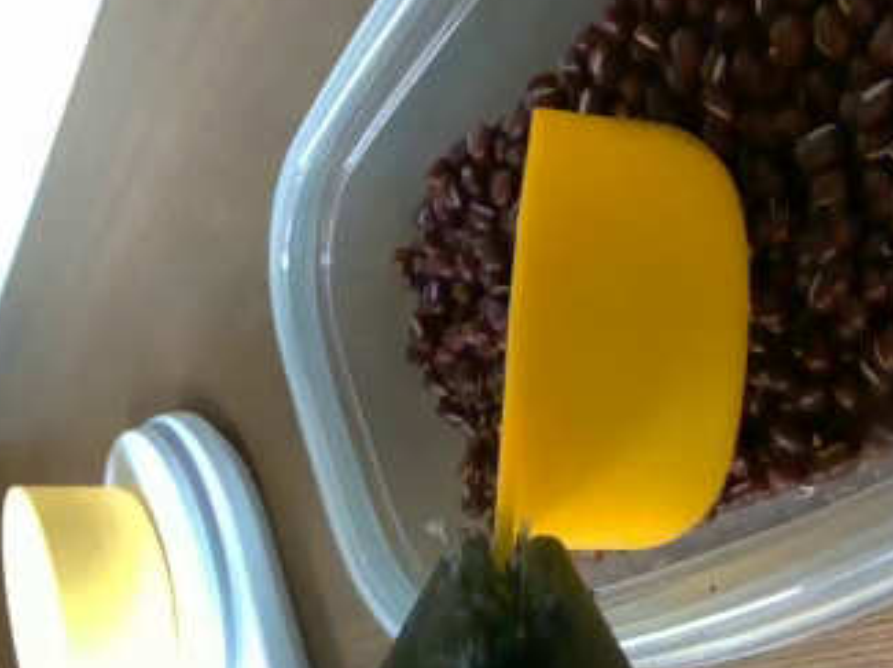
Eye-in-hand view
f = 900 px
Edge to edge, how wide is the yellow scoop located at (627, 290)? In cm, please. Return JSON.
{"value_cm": 3.3}

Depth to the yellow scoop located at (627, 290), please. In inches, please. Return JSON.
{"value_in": 4.7}

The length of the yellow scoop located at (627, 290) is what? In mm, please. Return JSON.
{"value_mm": 59}

